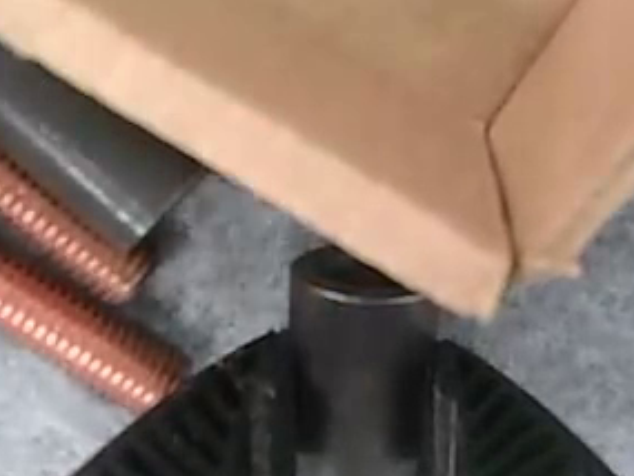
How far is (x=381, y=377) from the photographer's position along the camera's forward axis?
11.8cm

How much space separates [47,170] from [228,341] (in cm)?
3.6

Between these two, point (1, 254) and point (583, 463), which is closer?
point (583, 463)

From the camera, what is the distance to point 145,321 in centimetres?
13.6

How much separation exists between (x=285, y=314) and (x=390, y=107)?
0.129 ft

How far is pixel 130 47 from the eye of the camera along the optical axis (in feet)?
0.259

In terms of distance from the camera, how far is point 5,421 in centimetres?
14.1

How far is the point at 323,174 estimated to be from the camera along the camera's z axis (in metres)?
0.082

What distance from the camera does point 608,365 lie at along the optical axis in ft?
0.443

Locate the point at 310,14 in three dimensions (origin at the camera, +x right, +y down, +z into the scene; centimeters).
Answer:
(-0.1, -2.6, 11.8)

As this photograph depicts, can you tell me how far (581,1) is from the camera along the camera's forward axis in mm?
113

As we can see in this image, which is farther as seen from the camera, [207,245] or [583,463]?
[207,245]

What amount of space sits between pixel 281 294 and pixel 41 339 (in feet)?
0.099

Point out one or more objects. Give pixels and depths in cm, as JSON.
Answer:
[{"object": "dark sleeve", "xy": [348, 461], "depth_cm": 12.3}]

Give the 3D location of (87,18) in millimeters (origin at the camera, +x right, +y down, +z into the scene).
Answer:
(-18, -17, 78)

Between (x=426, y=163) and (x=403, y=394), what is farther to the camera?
(x=403, y=394)

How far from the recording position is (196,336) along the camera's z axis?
0.137 m
